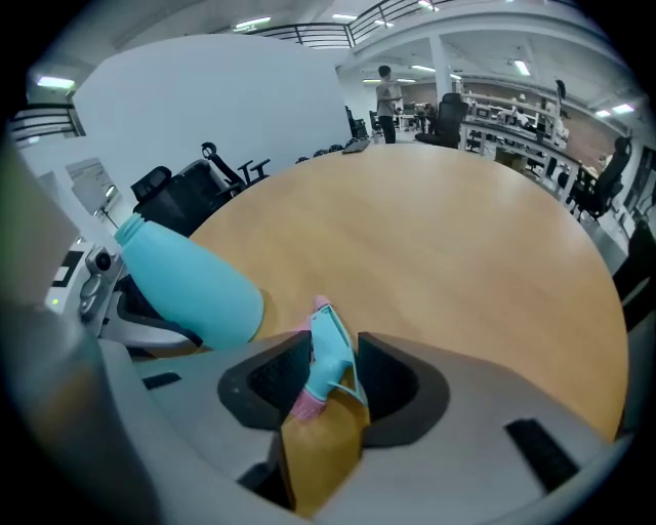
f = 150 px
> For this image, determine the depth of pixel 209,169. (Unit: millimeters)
Roughly 1366 mm.
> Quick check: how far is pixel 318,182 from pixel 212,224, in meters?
Roughly 0.354 m.
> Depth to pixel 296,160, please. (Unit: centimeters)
Roughly 226.2 cm.
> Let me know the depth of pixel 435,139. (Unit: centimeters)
Roughly 162.7 cm.
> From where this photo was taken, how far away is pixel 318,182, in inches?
Roughly 15.0 in.
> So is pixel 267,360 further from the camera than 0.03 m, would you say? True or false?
True.
